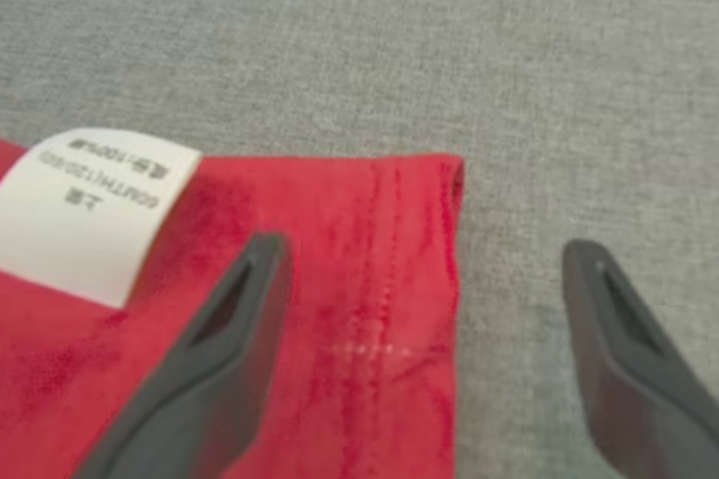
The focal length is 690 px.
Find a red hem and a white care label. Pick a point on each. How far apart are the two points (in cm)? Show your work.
Red hem: pixel (380, 312), depth: about 11.6 cm
White care label: pixel (82, 212), depth: about 10.7 cm
Offset in the image plane: about 4.9 cm
Depth offset = 11.6 - 10.7 = 0.9 cm
Distance = sqrt(offset in the image plane^2 + depth offset^2) = sqrt(4.9^2 + 0.9^2) = 5.0 cm
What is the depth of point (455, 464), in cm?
10.6
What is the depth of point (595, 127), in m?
0.14
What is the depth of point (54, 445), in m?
0.11
